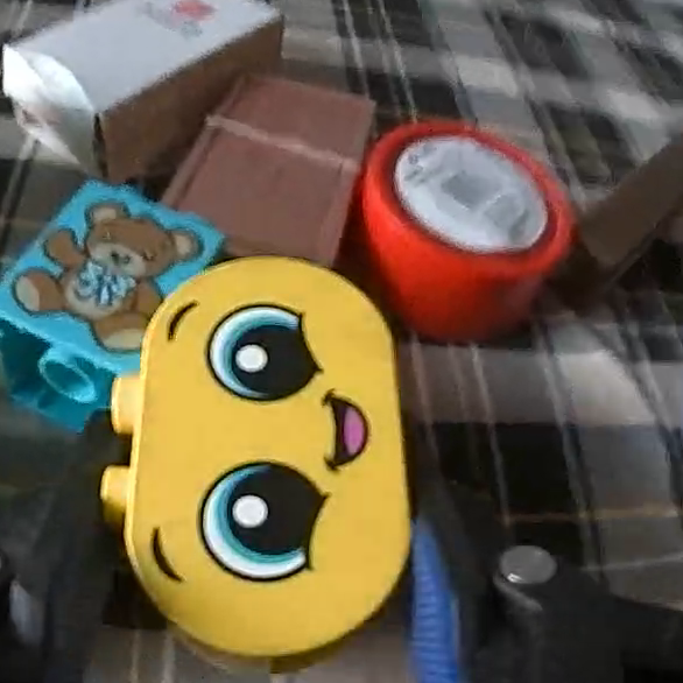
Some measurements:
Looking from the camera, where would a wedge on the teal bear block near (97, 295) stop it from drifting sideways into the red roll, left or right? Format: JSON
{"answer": "right"}
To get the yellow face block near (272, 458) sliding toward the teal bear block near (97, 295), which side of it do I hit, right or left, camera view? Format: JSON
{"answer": "right"}
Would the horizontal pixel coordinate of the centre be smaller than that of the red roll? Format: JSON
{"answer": "yes"}
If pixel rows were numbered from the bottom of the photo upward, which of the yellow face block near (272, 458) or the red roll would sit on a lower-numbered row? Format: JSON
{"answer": "the yellow face block"}
